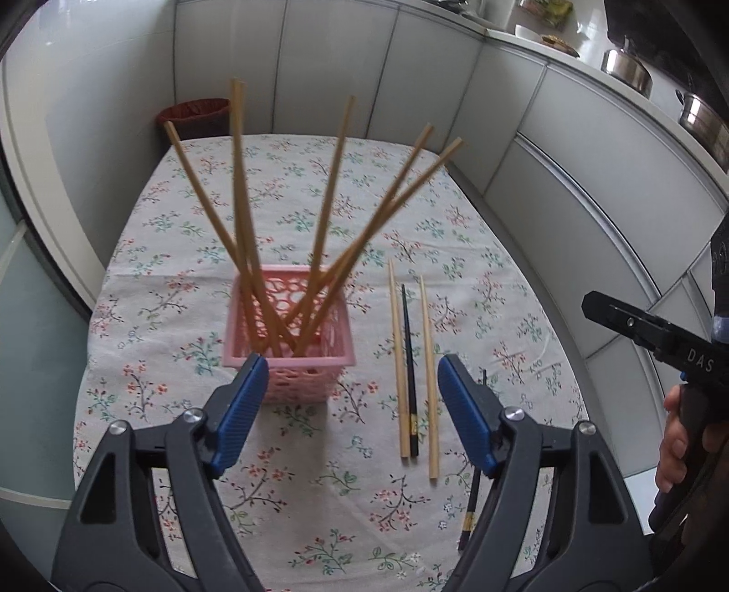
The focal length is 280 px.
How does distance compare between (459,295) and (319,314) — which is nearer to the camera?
(319,314)

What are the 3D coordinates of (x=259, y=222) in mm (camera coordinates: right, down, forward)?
(-123, -86, 351)

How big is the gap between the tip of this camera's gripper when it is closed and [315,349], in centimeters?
12.8

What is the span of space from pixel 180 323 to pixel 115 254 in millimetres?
163

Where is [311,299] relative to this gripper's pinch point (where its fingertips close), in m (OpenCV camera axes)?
(-0.028, -0.026, 0.063)

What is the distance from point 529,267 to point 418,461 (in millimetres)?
855

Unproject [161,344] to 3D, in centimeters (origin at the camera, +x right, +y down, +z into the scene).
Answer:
(-18.9, 5.7, 22.7)

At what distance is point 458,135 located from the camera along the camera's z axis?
1.076 m

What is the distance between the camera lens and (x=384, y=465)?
20.4 cm

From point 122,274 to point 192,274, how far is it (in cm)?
10.2

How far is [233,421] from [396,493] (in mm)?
192

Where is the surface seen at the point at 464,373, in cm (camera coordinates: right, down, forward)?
(4.2, 3.3, 9.6)

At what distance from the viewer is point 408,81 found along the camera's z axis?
892 millimetres

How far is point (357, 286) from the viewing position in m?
0.322

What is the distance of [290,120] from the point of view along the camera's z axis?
94.4cm

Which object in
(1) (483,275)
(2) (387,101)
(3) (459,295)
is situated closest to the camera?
(3) (459,295)

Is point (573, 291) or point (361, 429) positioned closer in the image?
point (361, 429)

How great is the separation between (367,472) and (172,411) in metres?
0.178

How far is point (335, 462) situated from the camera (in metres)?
0.200

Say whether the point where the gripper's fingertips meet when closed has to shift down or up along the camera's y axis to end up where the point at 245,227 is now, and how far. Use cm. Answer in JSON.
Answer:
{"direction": "up", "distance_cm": 7.0}

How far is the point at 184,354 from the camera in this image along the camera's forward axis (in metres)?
0.229

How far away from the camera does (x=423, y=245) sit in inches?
15.28

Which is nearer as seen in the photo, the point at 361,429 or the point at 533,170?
the point at 361,429

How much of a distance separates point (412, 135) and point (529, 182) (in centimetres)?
58.7

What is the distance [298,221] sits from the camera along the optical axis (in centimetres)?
36.7

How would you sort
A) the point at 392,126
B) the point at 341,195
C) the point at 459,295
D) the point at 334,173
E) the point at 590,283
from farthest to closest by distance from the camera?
the point at 392,126
the point at 590,283
the point at 341,195
the point at 459,295
the point at 334,173

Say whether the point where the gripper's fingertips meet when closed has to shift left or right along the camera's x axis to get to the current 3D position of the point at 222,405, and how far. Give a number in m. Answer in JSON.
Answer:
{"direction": "left", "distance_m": 0.041}
